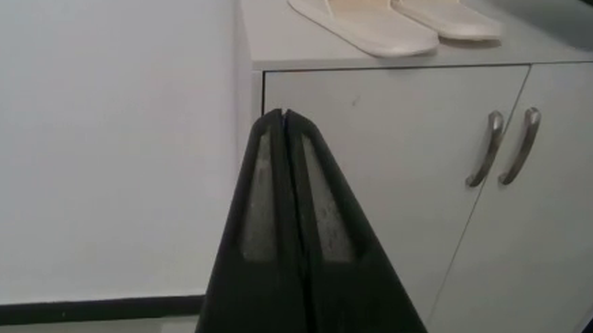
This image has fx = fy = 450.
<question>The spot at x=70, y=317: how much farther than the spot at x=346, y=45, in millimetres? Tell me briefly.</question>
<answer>My estimate is 477 millimetres.</answer>
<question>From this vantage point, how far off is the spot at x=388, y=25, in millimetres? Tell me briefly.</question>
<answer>The depth is 379 millimetres.</answer>
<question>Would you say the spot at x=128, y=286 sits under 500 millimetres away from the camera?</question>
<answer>no</answer>
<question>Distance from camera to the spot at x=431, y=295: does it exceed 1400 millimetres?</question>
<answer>no</answer>
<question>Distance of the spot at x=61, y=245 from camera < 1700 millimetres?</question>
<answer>yes</answer>
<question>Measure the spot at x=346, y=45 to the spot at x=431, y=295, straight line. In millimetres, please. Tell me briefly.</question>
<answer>Just about 370 millimetres.</answer>
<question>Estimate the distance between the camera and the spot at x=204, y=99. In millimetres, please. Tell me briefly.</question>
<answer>Close to 639 millimetres.</answer>
